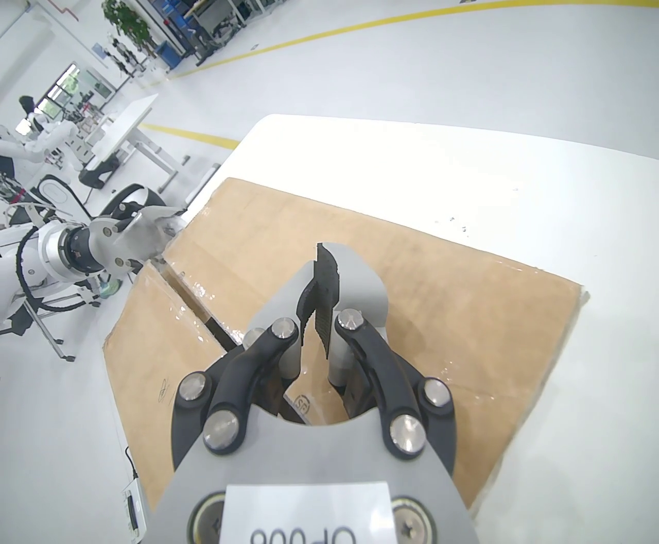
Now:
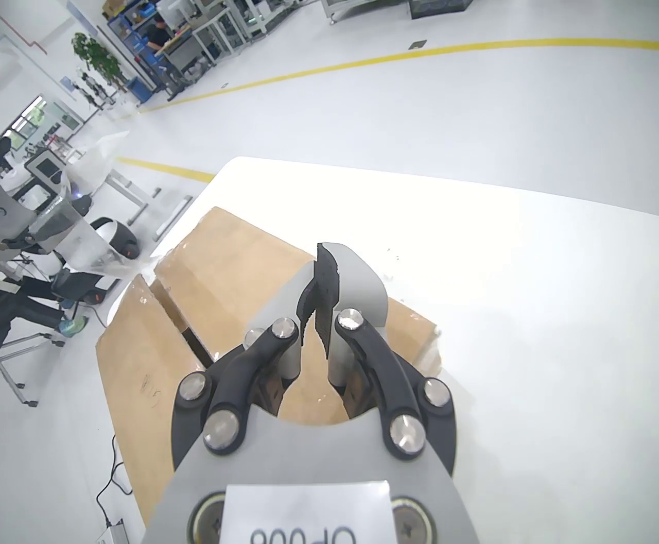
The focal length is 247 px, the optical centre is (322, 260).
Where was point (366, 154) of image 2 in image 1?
[406, 120]
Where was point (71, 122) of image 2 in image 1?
[104, 90]
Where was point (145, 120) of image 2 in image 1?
[175, 87]
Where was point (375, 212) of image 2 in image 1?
[431, 172]
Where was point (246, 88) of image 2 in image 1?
[277, 49]
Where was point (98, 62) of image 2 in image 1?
[128, 27]
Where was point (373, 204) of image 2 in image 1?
[429, 163]
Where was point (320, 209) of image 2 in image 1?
[362, 170]
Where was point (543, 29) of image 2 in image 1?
out of view
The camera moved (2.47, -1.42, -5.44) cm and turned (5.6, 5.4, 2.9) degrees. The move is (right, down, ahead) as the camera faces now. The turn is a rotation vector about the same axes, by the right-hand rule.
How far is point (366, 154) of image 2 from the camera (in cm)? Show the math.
Same point in image 1: (406, 120)
Lens distortion: small
Corrected for the turn = (406, 120) rotated by (-5.6, -5.4, -2.9) degrees = (371, 150)
Shift in x = 371 - 366 = 5 px, too small to triangulate
Depth: about 143.2 cm
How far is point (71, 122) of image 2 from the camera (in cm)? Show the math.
Same point in image 1: (104, 90)
Lens distortion: too large to triangulate
Depth: about 447.9 cm
